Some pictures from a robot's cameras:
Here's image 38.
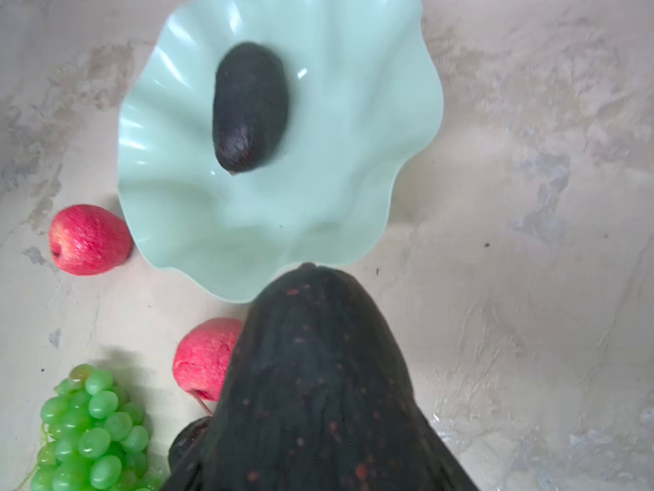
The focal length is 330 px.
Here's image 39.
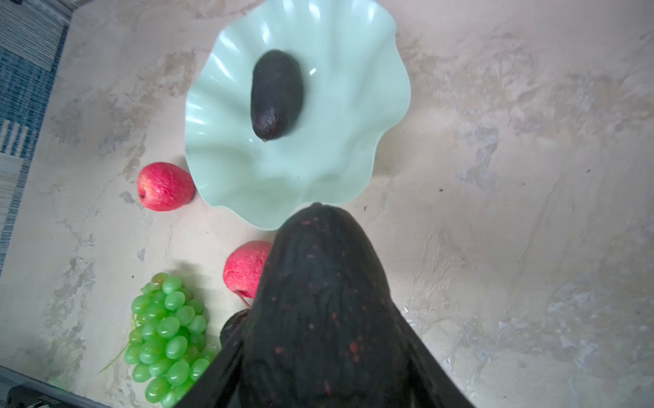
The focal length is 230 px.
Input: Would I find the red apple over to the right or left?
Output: left
